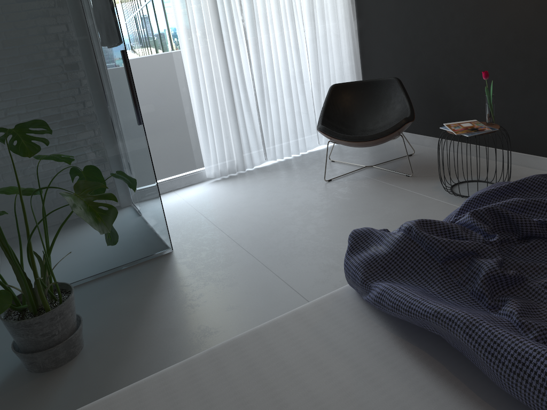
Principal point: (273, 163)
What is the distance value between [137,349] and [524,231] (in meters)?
1.65

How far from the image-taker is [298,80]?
14.9 feet

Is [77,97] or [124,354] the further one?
[77,97]

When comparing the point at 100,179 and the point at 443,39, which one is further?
the point at 443,39

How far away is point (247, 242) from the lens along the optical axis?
2.97 m

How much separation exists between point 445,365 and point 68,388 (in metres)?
1.54

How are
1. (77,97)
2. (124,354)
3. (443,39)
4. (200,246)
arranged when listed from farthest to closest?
(443,39) > (200,246) > (77,97) > (124,354)

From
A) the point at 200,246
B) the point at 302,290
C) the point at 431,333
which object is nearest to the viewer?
the point at 431,333

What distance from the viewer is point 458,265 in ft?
4.28

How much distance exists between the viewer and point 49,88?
99.0 inches

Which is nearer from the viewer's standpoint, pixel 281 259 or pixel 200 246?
pixel 281 259

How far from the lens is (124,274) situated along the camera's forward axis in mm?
2815

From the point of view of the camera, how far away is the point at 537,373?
2.87 ft

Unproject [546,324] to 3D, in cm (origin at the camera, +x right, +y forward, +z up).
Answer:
(63, 109, -37)

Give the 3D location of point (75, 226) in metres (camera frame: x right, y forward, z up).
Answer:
(-1.14, 2.71, -0.36)

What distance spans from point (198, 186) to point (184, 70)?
40.4 inches

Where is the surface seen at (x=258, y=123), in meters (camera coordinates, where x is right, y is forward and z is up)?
(-0.14, 4.41, 0.37)

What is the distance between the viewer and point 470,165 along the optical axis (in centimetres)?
339

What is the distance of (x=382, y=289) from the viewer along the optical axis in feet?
4.20

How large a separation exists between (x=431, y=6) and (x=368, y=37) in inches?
34.0

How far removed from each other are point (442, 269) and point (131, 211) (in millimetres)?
2027

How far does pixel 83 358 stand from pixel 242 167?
250 centimetres

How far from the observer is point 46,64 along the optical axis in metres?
2.49
